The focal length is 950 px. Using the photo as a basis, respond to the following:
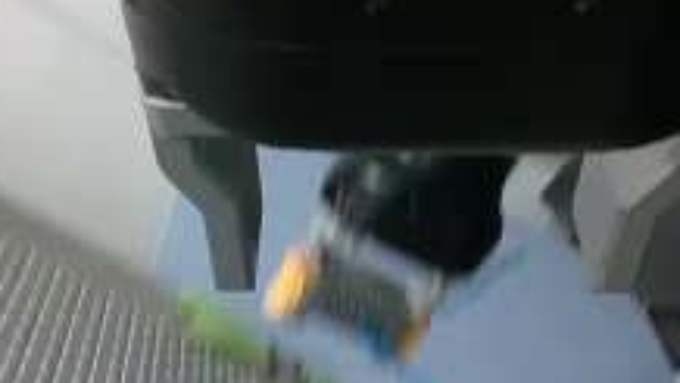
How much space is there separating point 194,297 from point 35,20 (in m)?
0.510

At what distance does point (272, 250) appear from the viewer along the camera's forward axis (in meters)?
0.921

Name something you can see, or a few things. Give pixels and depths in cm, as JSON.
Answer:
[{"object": "held connector", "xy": [360, 291], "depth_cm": 37.1}]

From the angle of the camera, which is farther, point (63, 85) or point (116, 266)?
point (63, 85)

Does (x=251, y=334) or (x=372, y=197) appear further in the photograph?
(x=251, y=334)

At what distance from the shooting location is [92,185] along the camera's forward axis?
3.845 ft

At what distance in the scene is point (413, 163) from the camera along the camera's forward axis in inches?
13.74

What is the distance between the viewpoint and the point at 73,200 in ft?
3.859

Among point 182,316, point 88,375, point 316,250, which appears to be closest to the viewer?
point 316,250

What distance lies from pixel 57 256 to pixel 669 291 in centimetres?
85.0

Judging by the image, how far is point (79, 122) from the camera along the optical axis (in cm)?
114.1

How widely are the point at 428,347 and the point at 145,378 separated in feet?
1.298

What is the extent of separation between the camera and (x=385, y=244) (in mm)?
355

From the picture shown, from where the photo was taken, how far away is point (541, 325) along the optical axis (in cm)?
107.5

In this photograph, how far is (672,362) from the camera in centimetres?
118.3

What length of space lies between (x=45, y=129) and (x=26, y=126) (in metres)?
0.021

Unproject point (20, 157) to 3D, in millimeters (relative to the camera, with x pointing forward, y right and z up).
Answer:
(1145, -383, 41)

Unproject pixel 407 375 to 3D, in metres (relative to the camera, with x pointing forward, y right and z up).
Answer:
(0.892, 0.064, -0.175)
